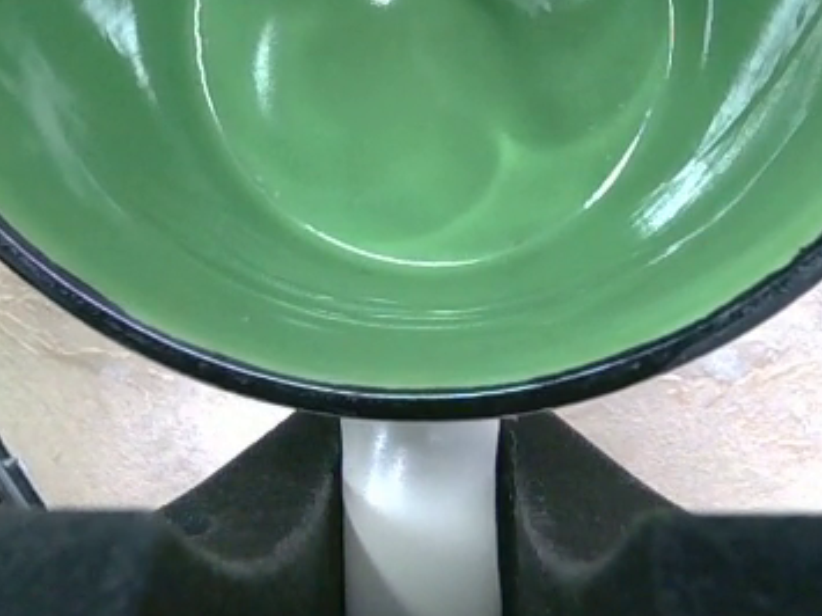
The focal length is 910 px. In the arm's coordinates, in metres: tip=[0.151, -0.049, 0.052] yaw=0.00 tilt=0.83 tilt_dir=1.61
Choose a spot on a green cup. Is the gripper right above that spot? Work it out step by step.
Green cup: pixel (413, 54)
Spot straight below the gripper: (425, 353)
Error right in the image ≈ -0.003 m
Error up in the image ≈ 0.052 m
Image right, in the arm's axes = (cos(yaw), sin(yaw)) = (cos(0.00), sin(0.00)) = (1.000, 0.000)
Image up, in the arm's axes = (-sin(yaw), cos(yaw)) = (0.000, 1.000)
Move = error right × image right + error up × image up = -0.003 × (1.000, 0.000) + 0.052 × (0.000, 1.000) = (-0.003, 0.052) m
New position = tip + move = (0.151, -0.049) + (-0.003, 0.052) = (0.148, 0.003) m
Length of the move = √((-0.003)² + 0.052²) = 0.052 m
Lined up (within 0.02 m)? 0.052 ≥ 0.02, so no
